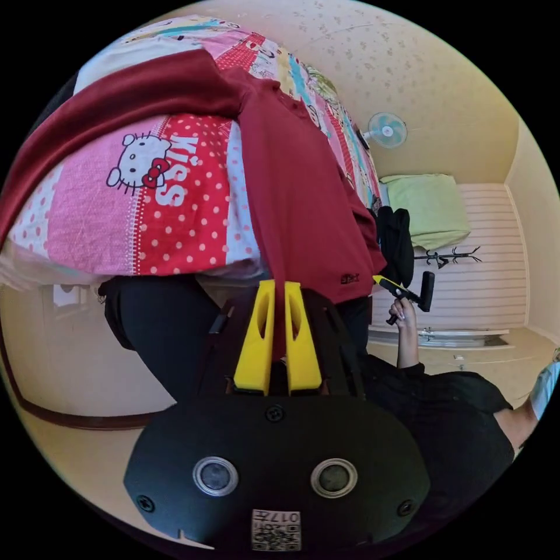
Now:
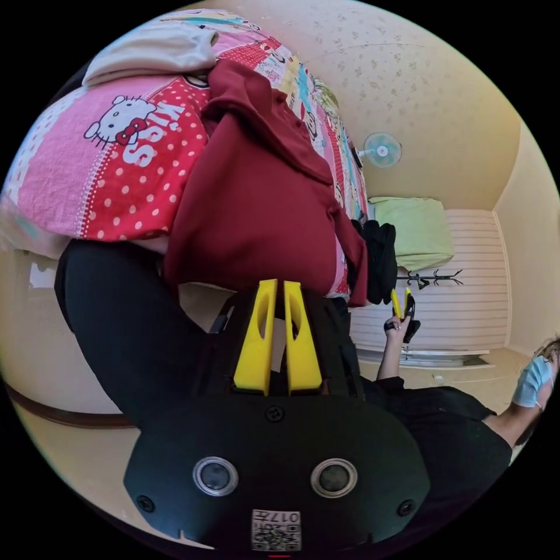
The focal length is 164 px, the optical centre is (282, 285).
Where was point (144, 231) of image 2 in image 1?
[196, 264]
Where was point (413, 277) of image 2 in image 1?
[432, 256]
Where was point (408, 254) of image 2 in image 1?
[424, 232]
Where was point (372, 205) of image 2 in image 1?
[384, 185]
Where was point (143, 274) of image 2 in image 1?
[195, 296]
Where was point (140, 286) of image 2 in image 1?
[196, 306]
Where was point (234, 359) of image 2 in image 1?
on the gripper
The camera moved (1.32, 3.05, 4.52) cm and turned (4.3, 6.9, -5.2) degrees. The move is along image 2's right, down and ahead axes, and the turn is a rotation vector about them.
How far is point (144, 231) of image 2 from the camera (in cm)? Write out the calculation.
Match in image 1: (196, 264)
Lens distortion: too large to triangulate
Depth ~ 12.4 cm
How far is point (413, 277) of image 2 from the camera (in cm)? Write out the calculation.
Match in image 1: (432, 256)
Lens distortion: too large to triangulate
Depth ~ 194.8 cm
